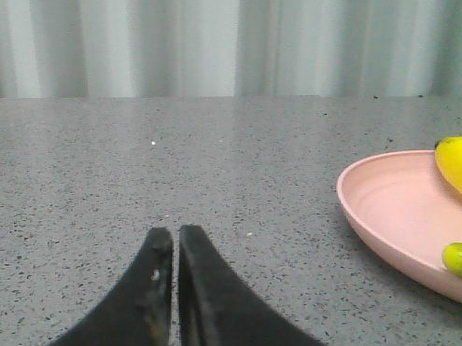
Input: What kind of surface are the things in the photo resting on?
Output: A grey speckled tabletop
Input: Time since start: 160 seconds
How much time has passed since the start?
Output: 160 seconds
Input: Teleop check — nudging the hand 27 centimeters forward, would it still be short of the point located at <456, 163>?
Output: no
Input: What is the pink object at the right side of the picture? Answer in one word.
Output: Bowl
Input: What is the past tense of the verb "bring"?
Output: Brought
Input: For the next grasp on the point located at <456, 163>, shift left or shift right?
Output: Right, that's it.
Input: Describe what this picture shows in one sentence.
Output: A pink bowl with yellow items in it sits at the right of a grey speckled surface, with a dark gripper at the bottom and a pale panelled backdrop behind.
